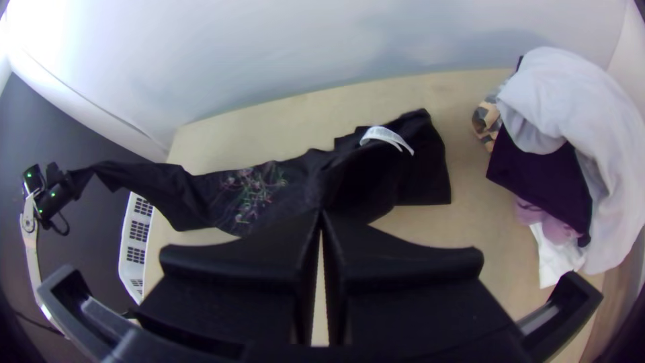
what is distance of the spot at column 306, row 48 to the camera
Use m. 0.437 m
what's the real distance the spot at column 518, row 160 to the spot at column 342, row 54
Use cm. 37.5 cm
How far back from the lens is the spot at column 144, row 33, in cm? 36.8 cm
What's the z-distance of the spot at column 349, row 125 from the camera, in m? 0.424 m
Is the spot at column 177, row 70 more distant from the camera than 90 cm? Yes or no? No
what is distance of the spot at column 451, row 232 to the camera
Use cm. 27.4 cm
